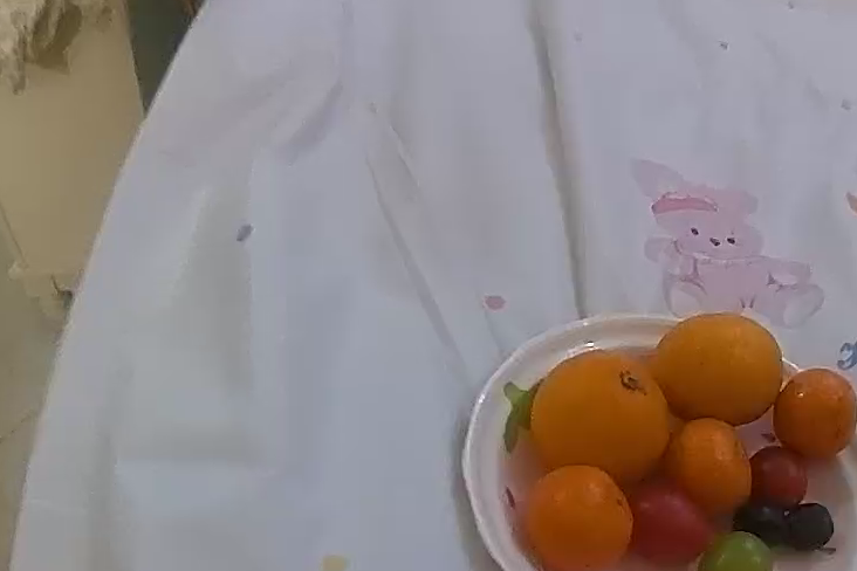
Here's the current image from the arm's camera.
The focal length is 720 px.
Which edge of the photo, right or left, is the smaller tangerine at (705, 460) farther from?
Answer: left
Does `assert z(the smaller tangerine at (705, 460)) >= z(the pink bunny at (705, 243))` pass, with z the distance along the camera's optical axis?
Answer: no
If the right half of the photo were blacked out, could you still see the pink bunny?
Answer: no
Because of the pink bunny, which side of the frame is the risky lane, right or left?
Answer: right
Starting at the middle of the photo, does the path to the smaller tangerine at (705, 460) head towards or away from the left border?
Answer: away from
